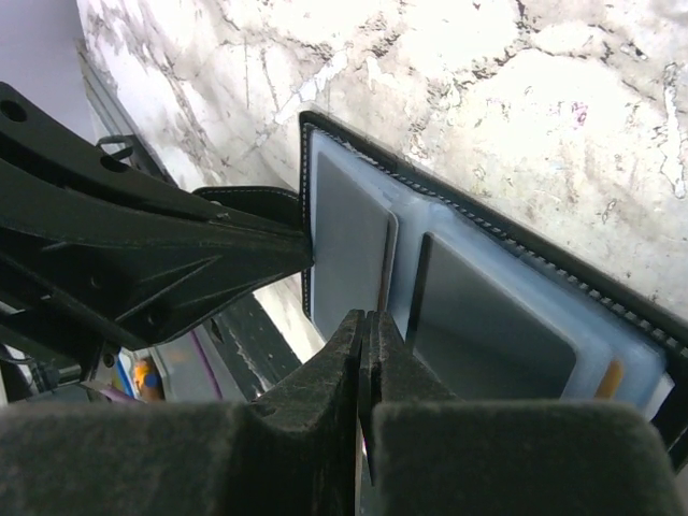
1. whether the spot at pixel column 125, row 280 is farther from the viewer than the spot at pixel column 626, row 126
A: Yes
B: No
A
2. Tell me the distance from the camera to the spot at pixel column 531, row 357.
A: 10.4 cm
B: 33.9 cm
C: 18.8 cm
A
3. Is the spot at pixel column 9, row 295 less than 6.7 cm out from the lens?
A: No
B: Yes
A
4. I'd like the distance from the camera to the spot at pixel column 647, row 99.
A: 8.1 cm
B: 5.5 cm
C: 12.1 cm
A
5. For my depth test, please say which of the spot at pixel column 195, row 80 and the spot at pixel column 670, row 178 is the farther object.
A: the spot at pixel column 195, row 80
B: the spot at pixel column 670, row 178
A
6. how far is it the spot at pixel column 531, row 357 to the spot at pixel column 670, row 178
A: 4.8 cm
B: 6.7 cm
A
